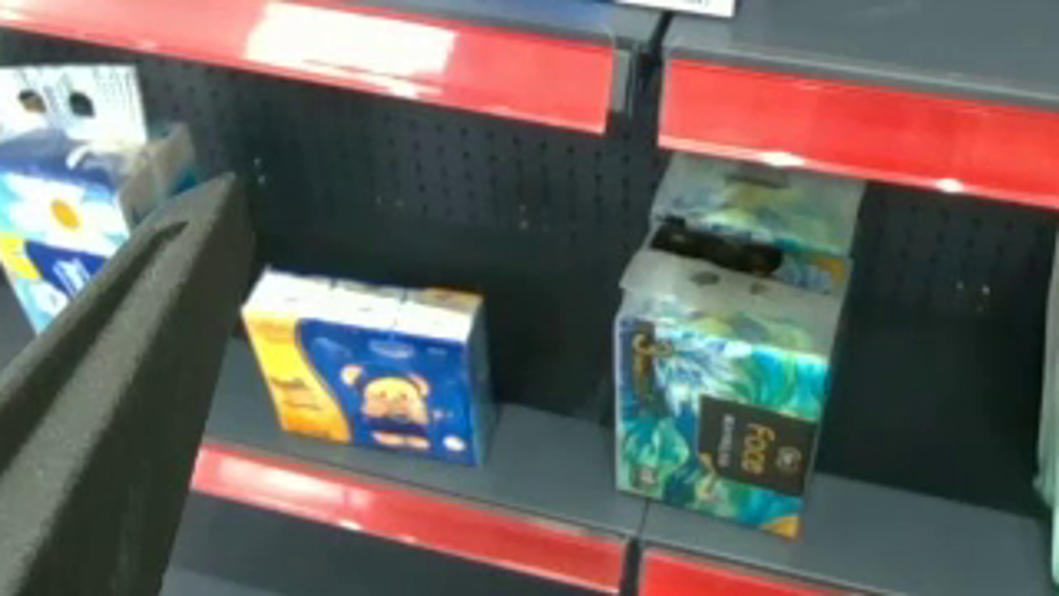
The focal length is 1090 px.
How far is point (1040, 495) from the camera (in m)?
0.801
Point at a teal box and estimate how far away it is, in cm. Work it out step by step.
Pixel: (719, 332)
Opposite edges: (617, 371), (821, 415)
Span in the image = √((821 − 617)² + (415 − 371)²) = 209 px
Actual span ≈ 12.9 cm
Distance = focal length × actual span ÷ span in the image = 1090 × 12.9 ÷ 209 = 67.3 cm
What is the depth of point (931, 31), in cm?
50.1
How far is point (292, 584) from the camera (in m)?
1.128
